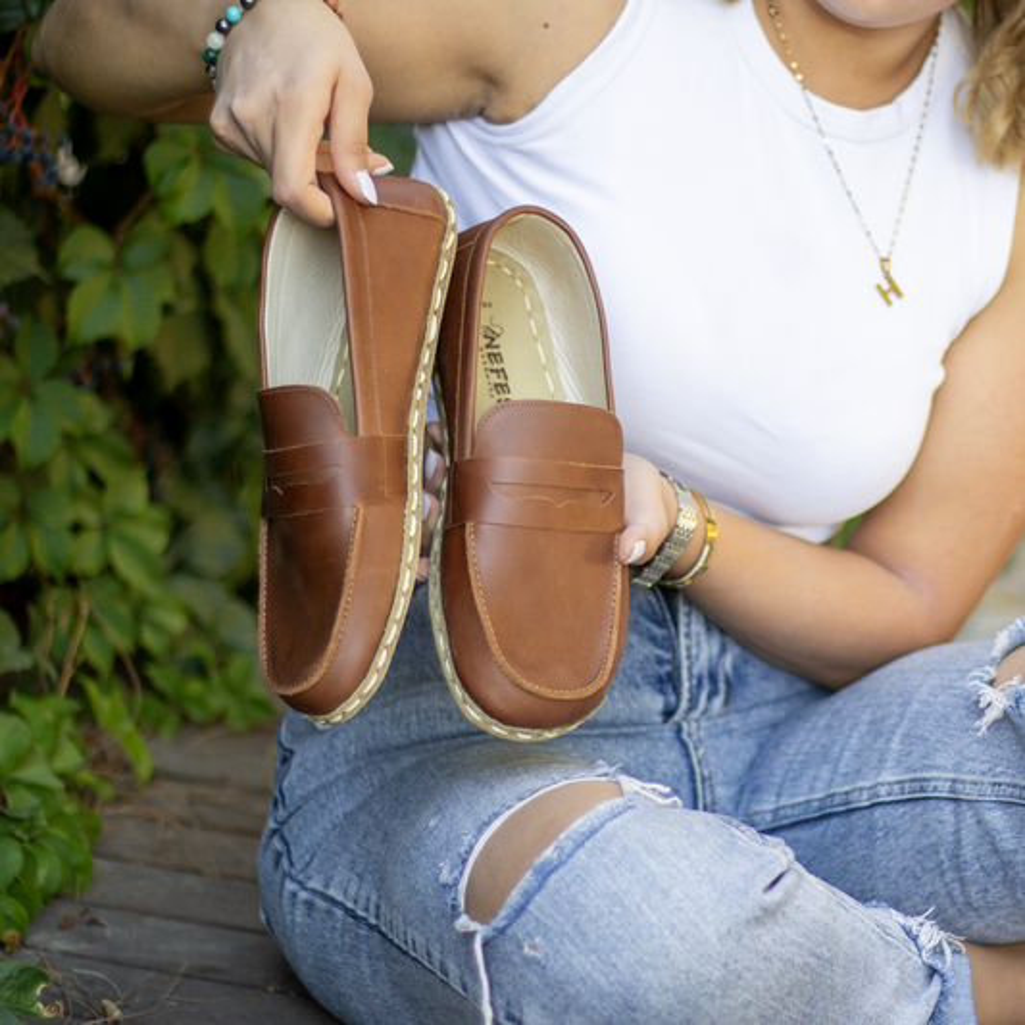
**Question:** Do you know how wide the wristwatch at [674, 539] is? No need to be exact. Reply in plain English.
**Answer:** Somewhere near 2 centimeters.

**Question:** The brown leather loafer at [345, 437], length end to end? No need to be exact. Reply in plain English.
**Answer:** Maybe 26 centimeters.

